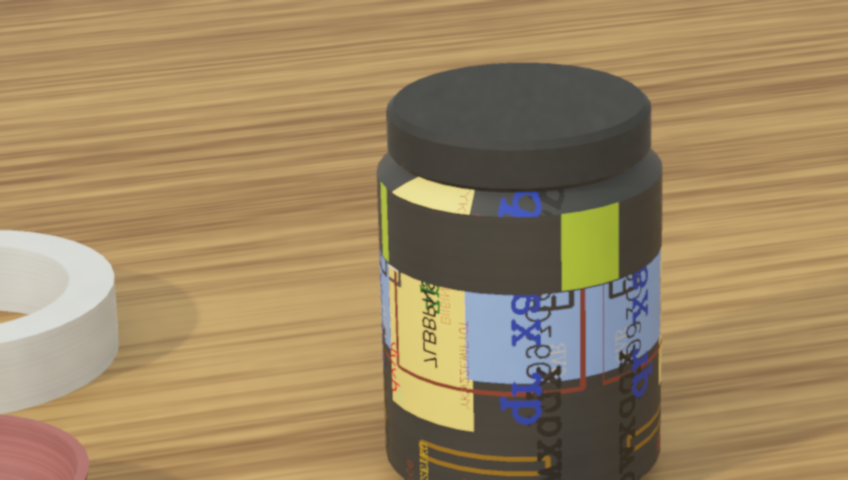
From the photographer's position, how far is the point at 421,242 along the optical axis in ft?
2.396

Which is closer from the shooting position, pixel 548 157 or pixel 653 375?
pixel 548 157

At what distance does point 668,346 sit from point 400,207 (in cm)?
16.4

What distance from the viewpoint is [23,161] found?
1055 mm

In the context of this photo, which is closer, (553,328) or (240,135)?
(553,328)

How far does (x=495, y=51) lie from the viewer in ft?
3.863

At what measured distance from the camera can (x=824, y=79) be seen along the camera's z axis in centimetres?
112.8

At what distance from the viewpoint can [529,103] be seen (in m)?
0.743

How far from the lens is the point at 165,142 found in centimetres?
107.2

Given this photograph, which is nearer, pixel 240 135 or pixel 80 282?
pixel 80 282

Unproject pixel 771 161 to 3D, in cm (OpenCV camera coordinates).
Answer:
(13.6, -3.1, 103.2)

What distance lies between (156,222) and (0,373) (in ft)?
0.561

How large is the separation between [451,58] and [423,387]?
1.444 feet

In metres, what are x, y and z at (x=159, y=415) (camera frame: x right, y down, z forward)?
(-0.083, 0.055, 0.826)

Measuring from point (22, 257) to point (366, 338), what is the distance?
0.401 ft

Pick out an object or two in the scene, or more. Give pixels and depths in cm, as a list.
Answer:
- jar (521,276): 72.2 cm

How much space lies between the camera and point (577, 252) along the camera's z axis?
28.42 inches

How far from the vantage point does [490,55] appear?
46.14 inches
